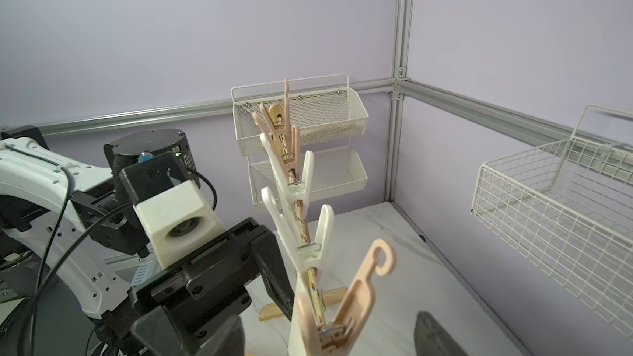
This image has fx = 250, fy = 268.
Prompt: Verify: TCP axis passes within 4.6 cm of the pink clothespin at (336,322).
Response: yes

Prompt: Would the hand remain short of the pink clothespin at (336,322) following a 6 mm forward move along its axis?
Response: yes

